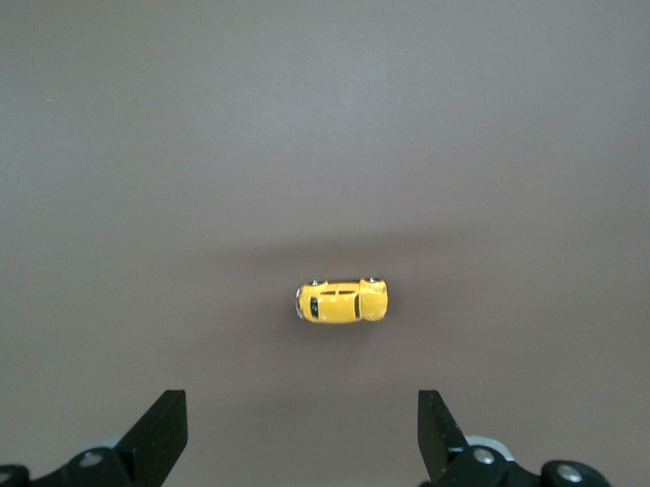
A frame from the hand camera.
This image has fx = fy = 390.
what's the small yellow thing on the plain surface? it's a little toy car with a rounded body.
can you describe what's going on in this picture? a small yellow toy car sits by itself on a plain grey-brown surface, seen from above. two black gripper fingers with metal screws poke in from the bottom corners, open and not touching the car.
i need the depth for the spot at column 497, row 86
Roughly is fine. The depth is 428 millimeters.
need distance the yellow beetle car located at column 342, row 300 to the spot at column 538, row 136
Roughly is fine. Just about 288 millimeters.
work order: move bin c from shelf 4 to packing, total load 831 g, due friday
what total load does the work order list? 831 g
